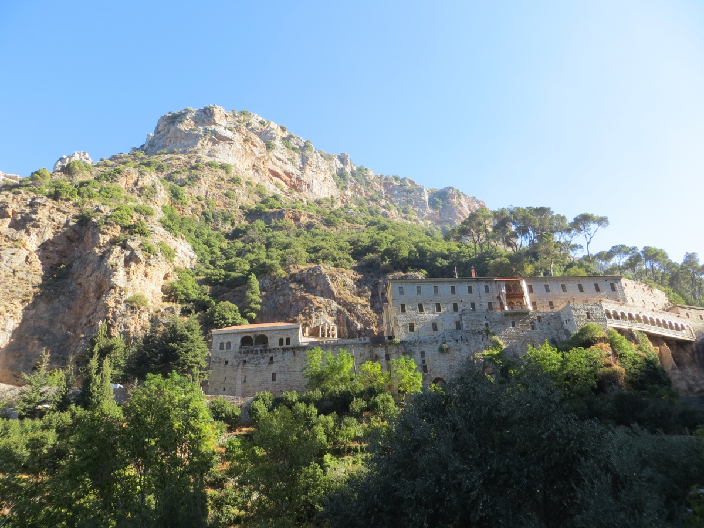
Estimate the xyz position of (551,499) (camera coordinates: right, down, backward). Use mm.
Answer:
(6832, 8056, -15484)

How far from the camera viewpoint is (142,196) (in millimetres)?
75188

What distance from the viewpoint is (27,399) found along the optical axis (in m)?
32.5

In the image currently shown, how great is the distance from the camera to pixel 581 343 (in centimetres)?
3847

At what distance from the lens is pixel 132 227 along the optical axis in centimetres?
5950

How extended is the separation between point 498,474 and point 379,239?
204ft

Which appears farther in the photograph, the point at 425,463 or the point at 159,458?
the point at 159,458

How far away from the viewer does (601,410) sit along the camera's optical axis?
2969 centimetres

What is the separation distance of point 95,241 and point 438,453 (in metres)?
53.5

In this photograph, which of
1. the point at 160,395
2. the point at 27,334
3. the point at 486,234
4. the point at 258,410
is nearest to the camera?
the point at 160,395

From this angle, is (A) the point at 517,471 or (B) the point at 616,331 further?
(B) the point at 616,331

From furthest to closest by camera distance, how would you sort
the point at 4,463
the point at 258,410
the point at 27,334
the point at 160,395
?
the point at 27,334, the point at 258,410, the point at 160,395, the point at 4,463

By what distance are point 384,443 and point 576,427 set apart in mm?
7661

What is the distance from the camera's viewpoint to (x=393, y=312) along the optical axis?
4691 cm

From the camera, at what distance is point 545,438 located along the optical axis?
16156 millimetres

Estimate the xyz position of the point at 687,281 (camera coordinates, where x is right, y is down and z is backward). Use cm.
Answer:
(5068, 261, -6831)

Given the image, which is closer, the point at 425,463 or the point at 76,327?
the point at 425,463

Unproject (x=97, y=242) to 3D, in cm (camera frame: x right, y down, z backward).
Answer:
(-3144, -264, -5584)

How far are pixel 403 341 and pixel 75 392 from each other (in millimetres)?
27159

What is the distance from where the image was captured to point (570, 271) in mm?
57875

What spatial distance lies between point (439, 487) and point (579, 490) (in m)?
4.46

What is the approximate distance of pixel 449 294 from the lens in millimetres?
47125

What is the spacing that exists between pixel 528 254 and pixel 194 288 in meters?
43.9
